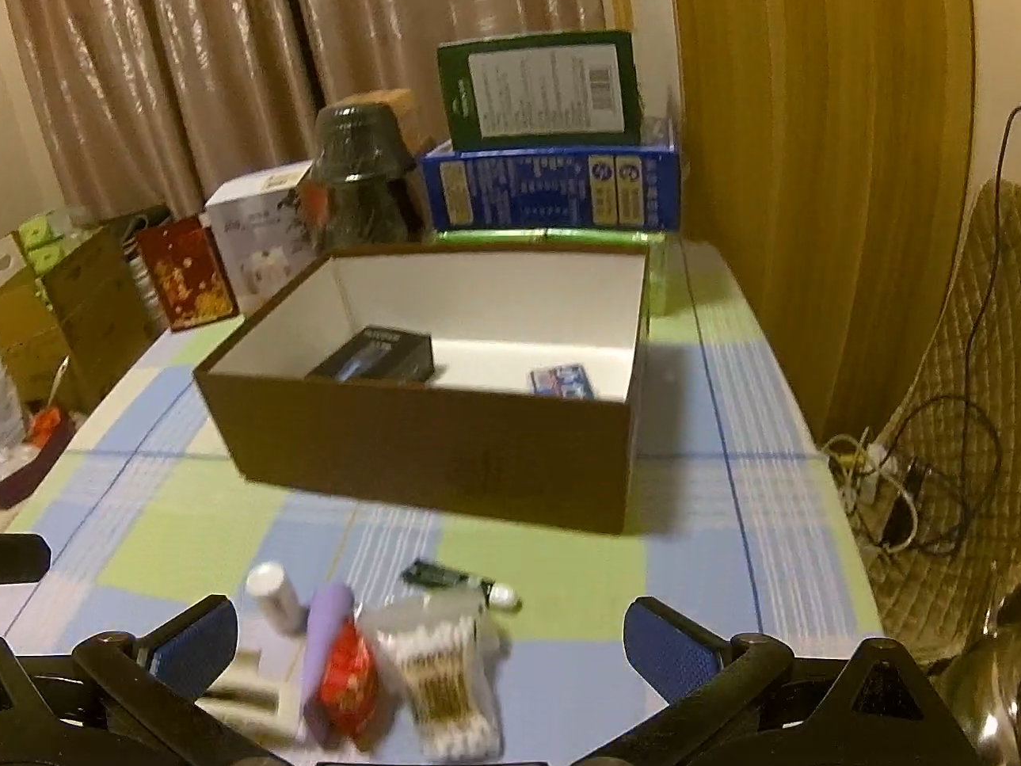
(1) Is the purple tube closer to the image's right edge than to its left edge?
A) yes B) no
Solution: B
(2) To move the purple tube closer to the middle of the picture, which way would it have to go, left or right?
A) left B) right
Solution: B
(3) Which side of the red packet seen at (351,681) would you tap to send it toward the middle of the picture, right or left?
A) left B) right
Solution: A
